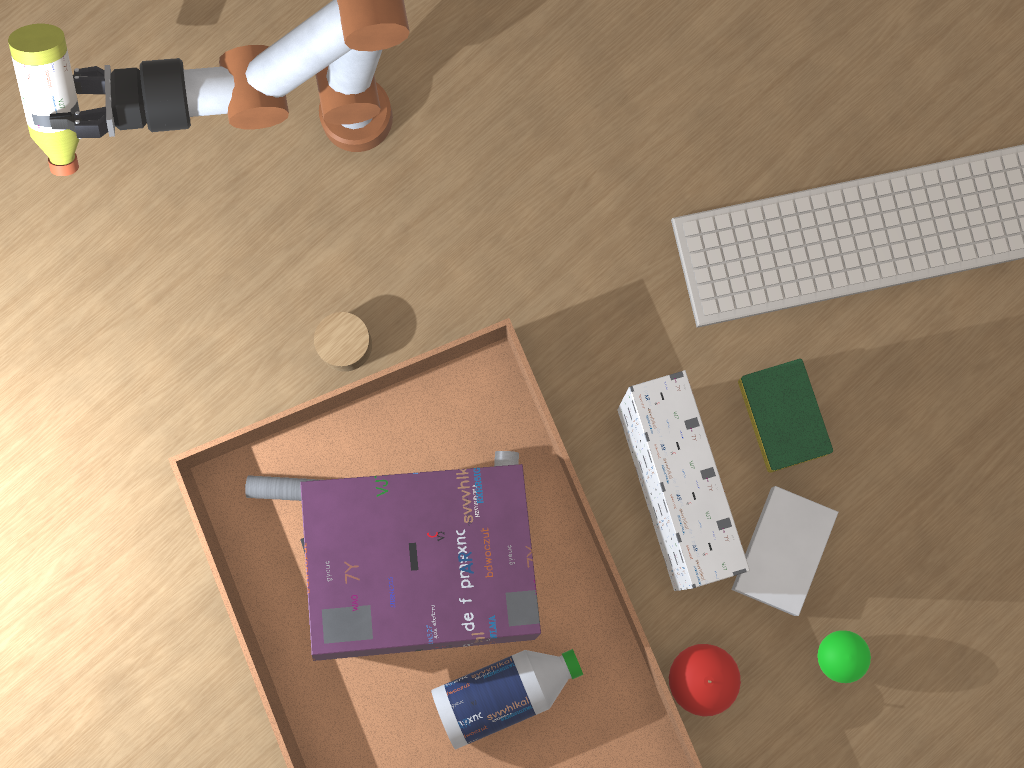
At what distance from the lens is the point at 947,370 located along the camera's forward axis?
5.446 ft

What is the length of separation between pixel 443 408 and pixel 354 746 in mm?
386

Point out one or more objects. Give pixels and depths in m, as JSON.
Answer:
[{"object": "keyboard", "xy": [853, 236], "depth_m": 1.670}]

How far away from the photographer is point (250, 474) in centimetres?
163.9

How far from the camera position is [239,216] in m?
1.689

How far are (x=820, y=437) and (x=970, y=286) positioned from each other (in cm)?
25.9

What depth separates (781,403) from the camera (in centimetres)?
162.5

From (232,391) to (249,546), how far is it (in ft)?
0.584

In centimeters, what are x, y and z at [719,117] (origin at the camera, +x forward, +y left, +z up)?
(170.7, -24.4, 31.3)

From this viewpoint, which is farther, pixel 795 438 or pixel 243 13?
pixel 243 13

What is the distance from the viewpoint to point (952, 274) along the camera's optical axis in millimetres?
1677

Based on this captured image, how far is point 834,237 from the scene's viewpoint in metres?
1.667

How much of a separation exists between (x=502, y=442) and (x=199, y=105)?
1.619 ft

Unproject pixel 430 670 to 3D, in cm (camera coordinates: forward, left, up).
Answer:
(160.5, 9.0, -31.7)

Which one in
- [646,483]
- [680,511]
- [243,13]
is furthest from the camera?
[243,13]

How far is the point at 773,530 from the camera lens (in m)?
1.604

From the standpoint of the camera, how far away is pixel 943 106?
1.709 metres

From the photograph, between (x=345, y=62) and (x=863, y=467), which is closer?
(x=345, y=62)
